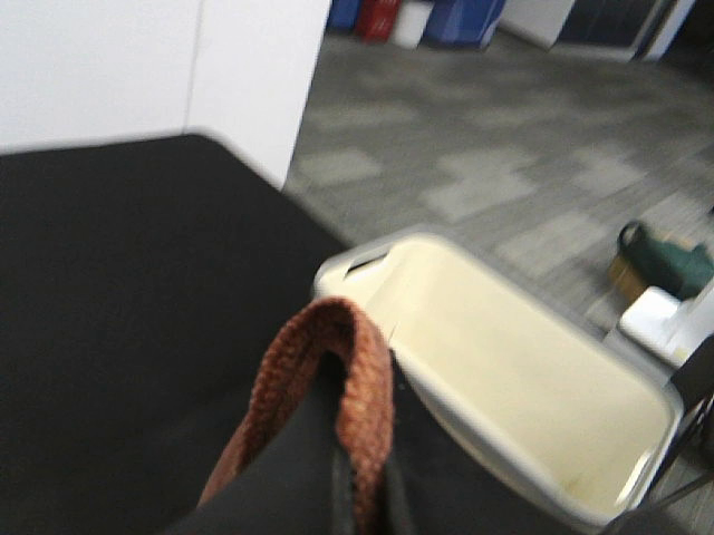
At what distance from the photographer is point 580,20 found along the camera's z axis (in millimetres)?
4912

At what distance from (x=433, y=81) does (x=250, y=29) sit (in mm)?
2370

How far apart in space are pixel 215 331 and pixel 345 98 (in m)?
2.45

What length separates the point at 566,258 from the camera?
2355 mm

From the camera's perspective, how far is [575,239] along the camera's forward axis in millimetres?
2497

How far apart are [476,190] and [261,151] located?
134.5 centimetres

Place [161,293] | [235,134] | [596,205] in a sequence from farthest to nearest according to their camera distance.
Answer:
1. [596,205]
2. [235,134]
3. [161,293]

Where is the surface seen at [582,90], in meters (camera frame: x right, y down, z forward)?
(1.707, -1.142, 4.157)

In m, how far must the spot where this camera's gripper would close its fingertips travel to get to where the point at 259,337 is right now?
0.54

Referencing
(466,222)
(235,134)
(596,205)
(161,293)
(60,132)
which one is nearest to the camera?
(161,293)

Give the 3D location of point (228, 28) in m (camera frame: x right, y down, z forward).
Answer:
(-0.271, -0.460, 1.186)

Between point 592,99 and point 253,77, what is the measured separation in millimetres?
3446

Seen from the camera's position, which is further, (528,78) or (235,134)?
(528,78)

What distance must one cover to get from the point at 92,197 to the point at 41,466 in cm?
37.5

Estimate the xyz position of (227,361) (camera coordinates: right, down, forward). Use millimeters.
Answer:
(-139, 129, 602)

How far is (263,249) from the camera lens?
0.76 metres

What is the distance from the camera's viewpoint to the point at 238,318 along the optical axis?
2.137ft

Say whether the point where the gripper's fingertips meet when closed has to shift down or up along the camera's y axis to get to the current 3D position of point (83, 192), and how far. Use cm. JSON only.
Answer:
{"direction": "up", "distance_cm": 9.9}

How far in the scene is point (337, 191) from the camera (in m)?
2.24

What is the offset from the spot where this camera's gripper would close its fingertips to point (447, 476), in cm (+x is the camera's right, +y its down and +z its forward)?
(1.2, -0.2, -5.0)

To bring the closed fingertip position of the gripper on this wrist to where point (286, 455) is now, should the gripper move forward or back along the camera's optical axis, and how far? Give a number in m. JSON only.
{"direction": "back", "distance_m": 0.044}

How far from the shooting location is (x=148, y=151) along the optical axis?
2.769 feet

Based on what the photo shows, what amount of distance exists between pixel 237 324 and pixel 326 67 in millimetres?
2733

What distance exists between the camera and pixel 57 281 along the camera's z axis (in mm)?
613

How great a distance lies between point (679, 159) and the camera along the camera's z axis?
3.64 m

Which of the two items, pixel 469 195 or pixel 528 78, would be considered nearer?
pixel 469 195

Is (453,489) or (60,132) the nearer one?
(453,489)
